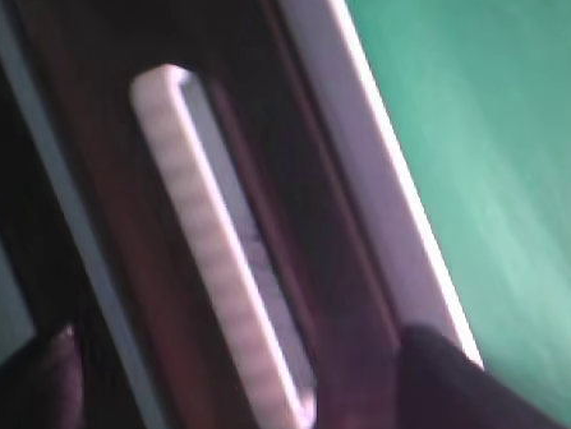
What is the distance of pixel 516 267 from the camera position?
41.2cm

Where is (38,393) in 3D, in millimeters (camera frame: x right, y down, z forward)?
(-34, 25, 87)

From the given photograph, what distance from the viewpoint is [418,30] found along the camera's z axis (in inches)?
15.53

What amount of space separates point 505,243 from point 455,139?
7.3 centimetres

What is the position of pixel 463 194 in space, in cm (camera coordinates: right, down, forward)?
(11.2, -1.3, 40.7)

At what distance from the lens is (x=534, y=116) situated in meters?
0.40

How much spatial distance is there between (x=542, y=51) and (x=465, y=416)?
0.35 metres

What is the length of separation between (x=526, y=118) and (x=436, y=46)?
0.07m

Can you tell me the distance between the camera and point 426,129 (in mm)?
402

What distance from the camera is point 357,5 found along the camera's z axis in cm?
39.4

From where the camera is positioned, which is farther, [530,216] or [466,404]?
[530,216]

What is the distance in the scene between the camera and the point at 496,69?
39.6 centimetres

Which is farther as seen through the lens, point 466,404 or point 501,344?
point 501,344

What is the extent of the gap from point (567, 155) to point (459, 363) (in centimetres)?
33.7

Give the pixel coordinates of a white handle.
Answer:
(226, 319)

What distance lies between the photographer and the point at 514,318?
417mm

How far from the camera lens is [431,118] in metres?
0.40
